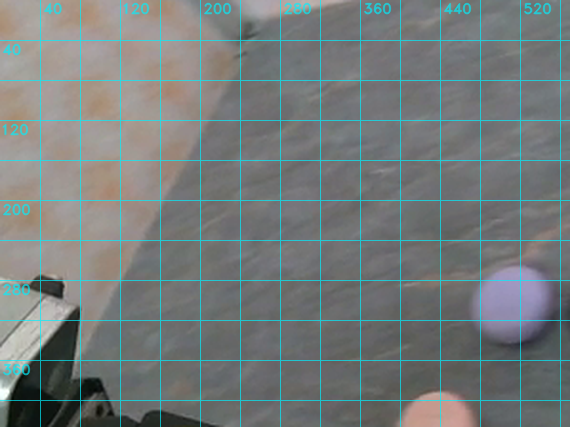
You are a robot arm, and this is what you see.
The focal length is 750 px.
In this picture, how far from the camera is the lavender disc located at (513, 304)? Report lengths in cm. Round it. 44 cm.
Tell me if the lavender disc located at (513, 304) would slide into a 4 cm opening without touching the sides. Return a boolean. False
